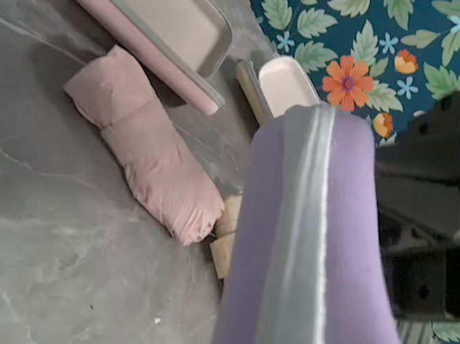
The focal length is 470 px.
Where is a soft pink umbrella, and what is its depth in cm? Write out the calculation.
Pixel: (141, 143)
Opposite edges: (92, 61), (205, 236)
Apparent size = sqrt((205 - 92)**2 + (236 - 61)**2) = 208 px
Actual size ~ 15.6 cm
Distance from the camera = focal length * actual size / apparent size = 470 * 15.6 / 208 = 35.2 cm
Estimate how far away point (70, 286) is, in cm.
31.2
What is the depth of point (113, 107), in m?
0.362
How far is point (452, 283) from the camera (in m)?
0.201
